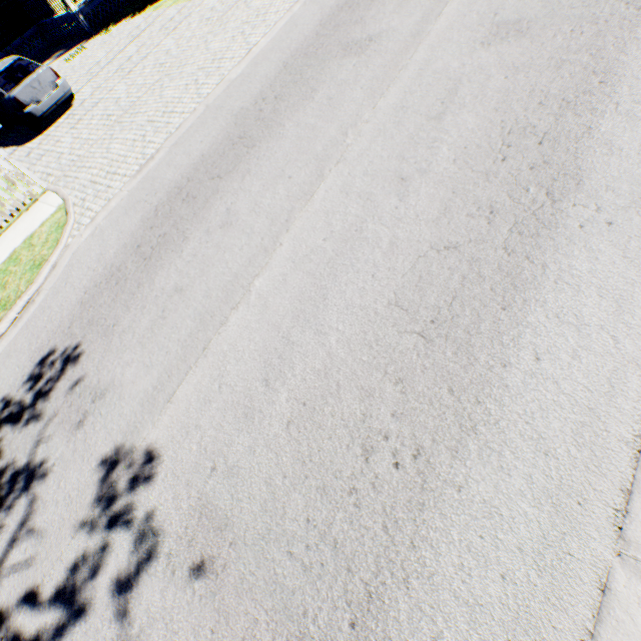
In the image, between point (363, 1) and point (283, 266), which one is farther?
point (363, 1)

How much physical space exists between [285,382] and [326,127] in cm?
444

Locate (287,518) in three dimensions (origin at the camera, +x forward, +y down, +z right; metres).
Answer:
(2.82, 1.74, -0.29)

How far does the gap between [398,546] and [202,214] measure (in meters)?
5.29

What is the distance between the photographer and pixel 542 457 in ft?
7.99

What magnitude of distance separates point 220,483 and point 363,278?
2625 millimetres

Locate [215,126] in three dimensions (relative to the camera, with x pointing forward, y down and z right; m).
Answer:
(6.83, -4.13, -2.23)

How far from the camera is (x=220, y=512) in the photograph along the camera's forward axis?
3.03 m

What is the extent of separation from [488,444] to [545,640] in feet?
3.81

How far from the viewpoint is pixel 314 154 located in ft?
17.0

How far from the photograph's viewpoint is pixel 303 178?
196 inches

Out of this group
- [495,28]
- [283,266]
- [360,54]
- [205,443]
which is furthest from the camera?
[360,54]

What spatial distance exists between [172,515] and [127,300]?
3291mm

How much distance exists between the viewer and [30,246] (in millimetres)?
6906

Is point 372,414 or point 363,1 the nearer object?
point 372,414

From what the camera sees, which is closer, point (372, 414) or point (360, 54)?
point (372, 414)

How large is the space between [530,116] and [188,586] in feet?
20.8

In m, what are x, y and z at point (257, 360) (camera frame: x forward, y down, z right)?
(3.69, 0.46, -0.72)

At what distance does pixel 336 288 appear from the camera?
3.80 metres

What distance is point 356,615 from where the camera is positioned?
236cm

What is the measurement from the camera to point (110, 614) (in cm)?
293

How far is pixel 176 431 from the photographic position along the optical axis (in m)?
3.61

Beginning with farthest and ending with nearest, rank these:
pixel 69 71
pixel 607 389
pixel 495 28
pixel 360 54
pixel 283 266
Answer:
pixel 69 71 → pixel 360 54 → pixel 495 28 → pixel 283 266 → pixel 607 389
